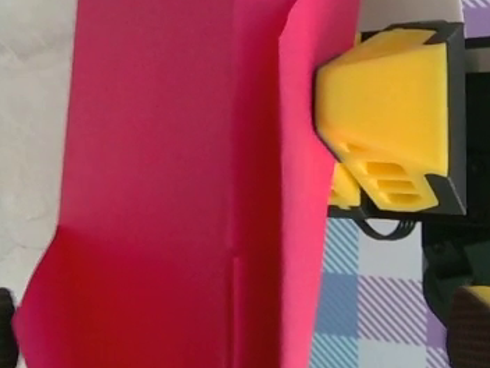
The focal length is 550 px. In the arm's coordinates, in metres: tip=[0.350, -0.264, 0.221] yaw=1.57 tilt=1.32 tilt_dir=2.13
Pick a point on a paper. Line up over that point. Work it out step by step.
Paper: pixel (164, 324)
Spot straight below the gripper: left of the image
Offset right in the image: about 0.011 m
Offset up in the image: about -0.006 m
Image right, in the arm's axes = (cos(yaw), sin(yaw)) = (cos(1.57), sin(1.57)) = (0.001, 1.000)
Image up, in the arm's axes = (-sin(yaw), cos(yaw)) = (-1.000, 0.001)
Move = offset right * image right + offset up * image up = 0.011 * (0.001, 1.000) + (-0.006) * (-1.000, 0.001) = (0.006, 0.011) m
Target = tip + move = (0.350, -0.264) + (0.006, 0.011) = (0.356, -0.253) m
Length of the move = sqrt(0.006^2 + 0.011^2) = 0.013 m
Lined up before moving (within 0.02 m)? 0.013 < 0.02, so yes
